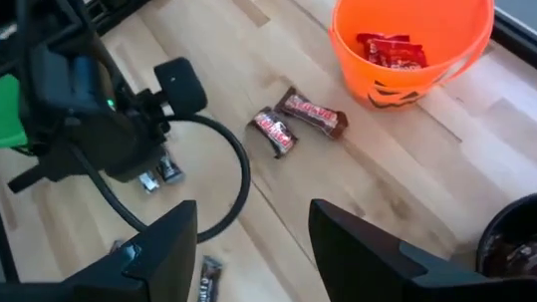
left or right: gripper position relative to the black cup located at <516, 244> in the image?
Left.
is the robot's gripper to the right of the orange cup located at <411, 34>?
No.
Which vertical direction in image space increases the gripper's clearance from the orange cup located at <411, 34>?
Down.
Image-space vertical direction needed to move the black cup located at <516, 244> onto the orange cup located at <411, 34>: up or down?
Up.
